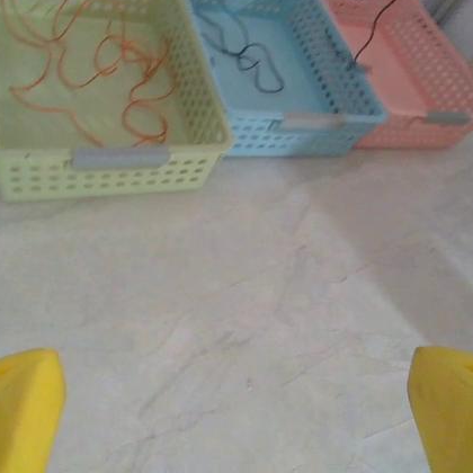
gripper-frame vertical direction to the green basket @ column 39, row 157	down
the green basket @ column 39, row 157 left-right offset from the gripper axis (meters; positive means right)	-0.144
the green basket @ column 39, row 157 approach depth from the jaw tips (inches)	9.6
